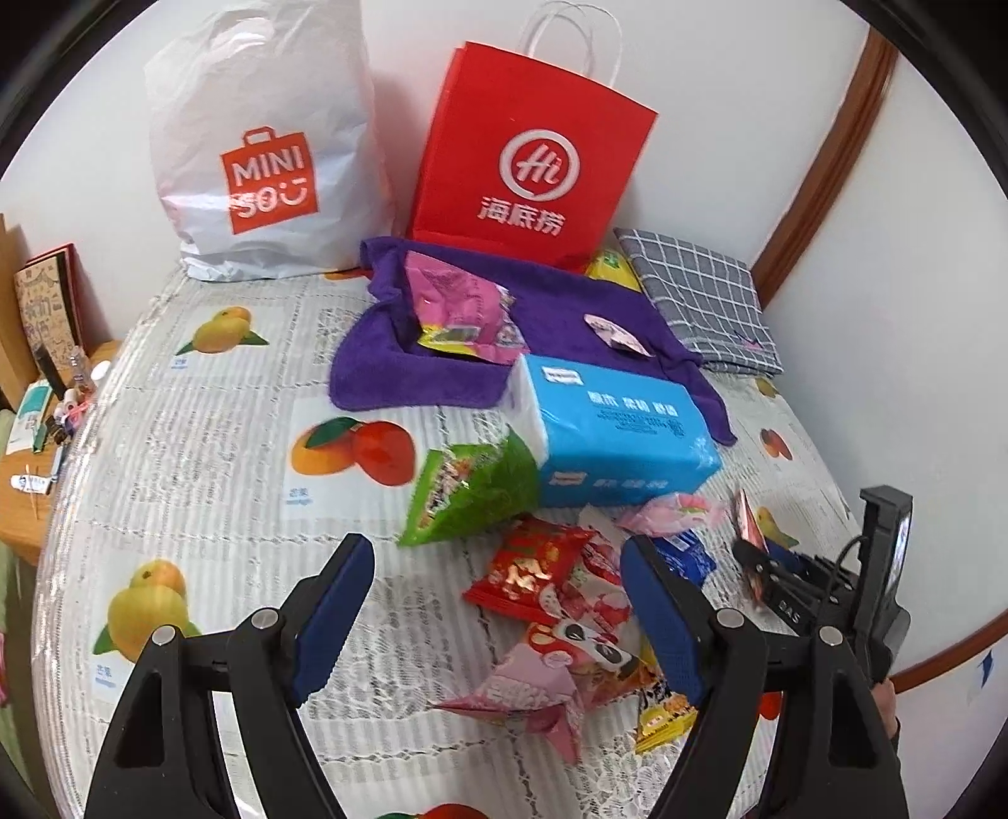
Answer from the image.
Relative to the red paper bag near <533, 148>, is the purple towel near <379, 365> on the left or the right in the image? Left
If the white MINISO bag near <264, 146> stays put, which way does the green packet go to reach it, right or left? Left
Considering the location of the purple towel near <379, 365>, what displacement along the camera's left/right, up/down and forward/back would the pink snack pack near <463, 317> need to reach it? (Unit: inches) Left by 2.1in, down by 1.7in, back by 1.5in
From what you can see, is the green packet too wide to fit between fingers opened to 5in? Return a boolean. False
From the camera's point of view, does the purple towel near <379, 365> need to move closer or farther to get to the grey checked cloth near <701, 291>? Farther
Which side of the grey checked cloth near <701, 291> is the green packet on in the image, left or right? Left
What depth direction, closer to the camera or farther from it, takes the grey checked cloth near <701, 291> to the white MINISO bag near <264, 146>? Closer
